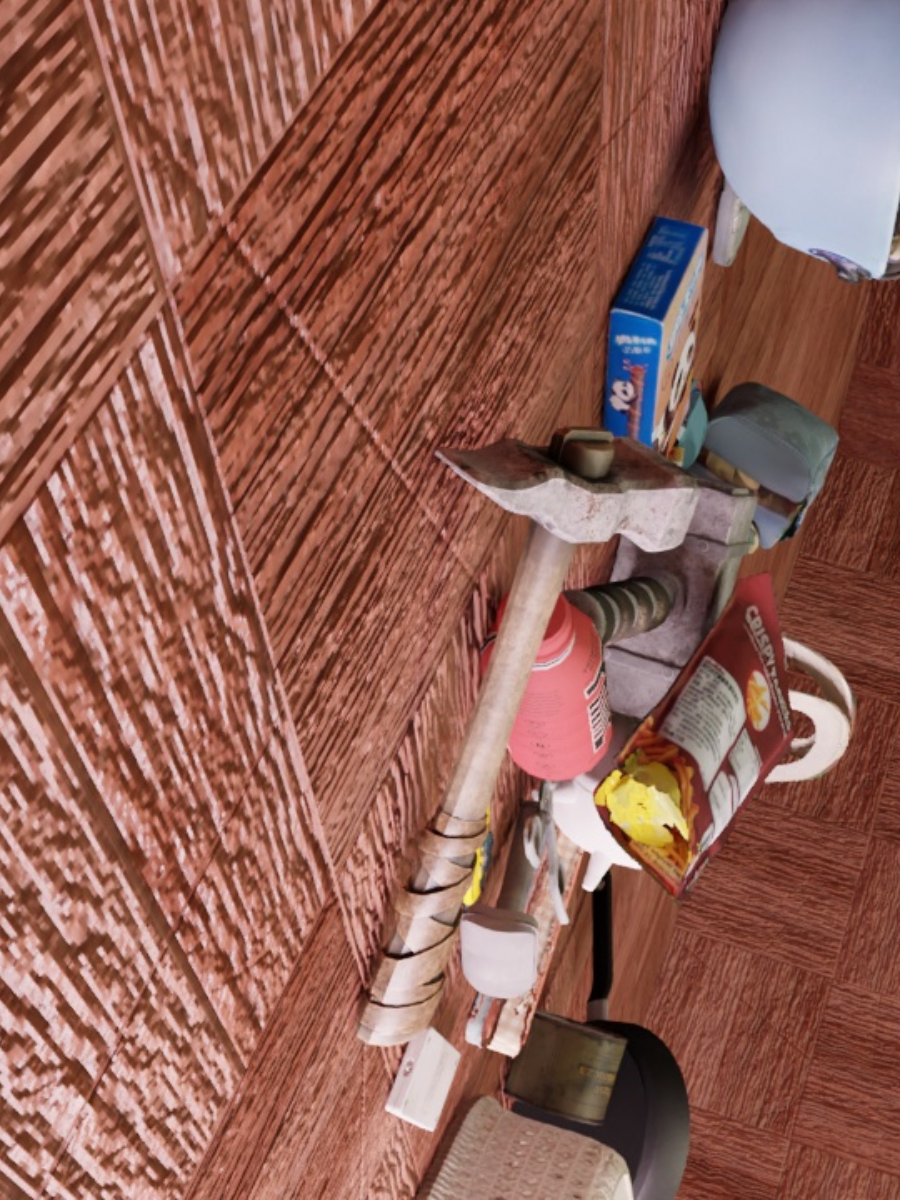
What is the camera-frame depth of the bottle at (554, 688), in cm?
79.1
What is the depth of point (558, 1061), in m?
1.273
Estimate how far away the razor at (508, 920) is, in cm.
96.4
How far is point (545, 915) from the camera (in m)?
1.055
